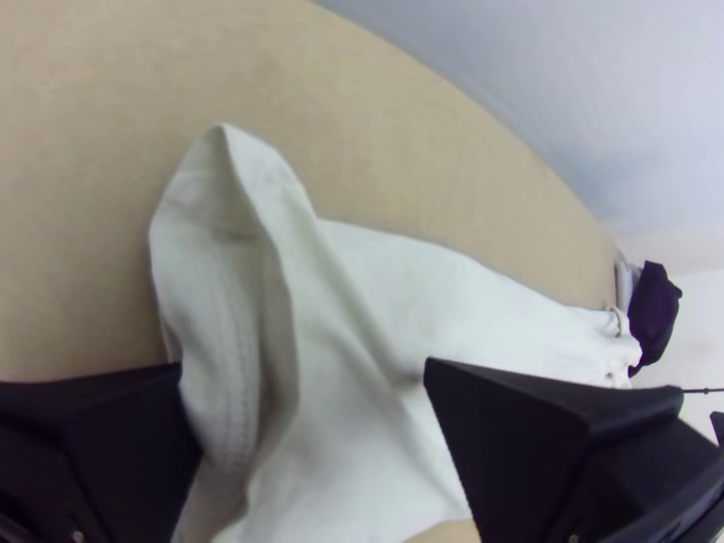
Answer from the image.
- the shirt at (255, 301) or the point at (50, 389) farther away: The shirt at (255, 301).
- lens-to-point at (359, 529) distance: 11.2 cm.
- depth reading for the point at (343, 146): 15.1 cm.
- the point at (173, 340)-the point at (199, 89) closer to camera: The point at (173, 340).
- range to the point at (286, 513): 9.3 cm.
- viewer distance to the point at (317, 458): 10.3 cm.
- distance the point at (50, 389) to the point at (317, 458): 8.5 cm.
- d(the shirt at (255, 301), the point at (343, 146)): 9.1 cm.
